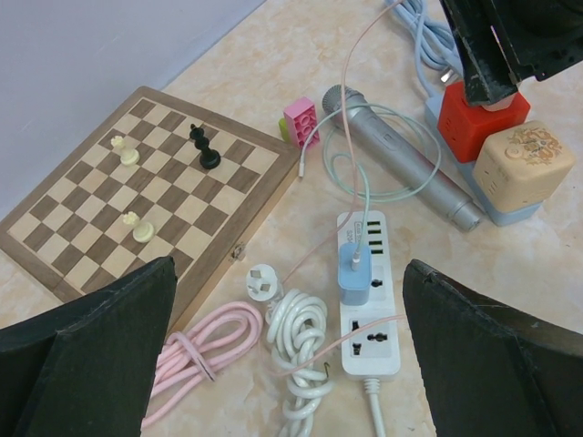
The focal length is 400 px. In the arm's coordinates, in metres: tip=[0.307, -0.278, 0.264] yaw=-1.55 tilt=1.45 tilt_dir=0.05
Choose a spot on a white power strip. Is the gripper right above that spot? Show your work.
White power strip: pixel (371, 348)
Spot straight below the gripper: (338, 388)
Gap right in the picture ≈ 0.032 m
Gap up in the picture ≈ 0.026 m
Picture right, in the arm's axes = (cos(yaw), sin(yaw)) = (cos(-1.55), sin(-1.55)) = (0.021, -1.000)
Picture up, in the arm's axes = (-sin(yaw), cos(yaw)) = (1.000, 0.021)
Move = gap right · picture right + gap up · picture up = 0.032 · (0.021, -1.000) + 0.026 · (1.000, 0.021) = (0.027, -0.031) m
Goal = tip + move = (0.307, -0.278) + (0.027, -0.031) = (0.334, -0.309) m
Distance to move = √(0.027² + (-0.031)²) = 0.041 m
Lined up (within 0.02 m)? 0.041 ≥ 0.02, so no
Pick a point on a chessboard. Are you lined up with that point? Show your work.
Chessboard: pixel (62, 234)
Spot straight below the gripper: (338, 388)
Gap right in the picture ≈ -0.312 m
Gap up in the picture ≈ 0.171 m
Picture right, in the arm's axes = (cos(yaw), sin(yaw)) = (cos(-1.55), sin(-1.55)) = (0.021, -1.000)
Picture up, in the arm's axes = (-sin(yaw), cos(yaw)) = (1.000, 0.021)
Move = gap right · picture right + gap up · picture up = -0.312 · (0.021, -1.000) + 0.171 · (1.000, 0.021) = (0.164, 0.316) m
Goal = tip + move = (0.307, -0.278) + (0.164, 0.316) = (0.471, 0.038) m
Distance to move = √(0.164² + 0.316²) = 0.356 m
Lined up (within 0.02 m)? 0.356 ≥ 0.02, so no
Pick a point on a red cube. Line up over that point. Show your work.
Red cube: pixel (467, 123)
Spot straight below the gripper: (338, 388)
Gap right in the picture ≈ 0.145 m
Gap up in the picture ≈ 0.216 m
Picture right, in the arm's axes = (cos(yaw), sin(yaw)) = (cos(-1.55), sin(-1.55)) = (0.021, -1.000)
Picture up, in the arm's axes = (-sin(yaw), cos(yaw)) = (1.000, 0.021)
Move = gap right · picture right + gap up · picture up = 0.145 · (0.021, -1.000) + 0.216 · (1.000, 0.021) = (0.219, -0.140) m
Goal = tip + move = (0.307, -0.278) + (0.219, -0.140) = (0.526, -0.418) m
Distance to move = √(0.219² + (-0.140)²) = 0.260 m
Lined up before moving (within 0.02 m)? 0.260 ≥ 0.02, so no
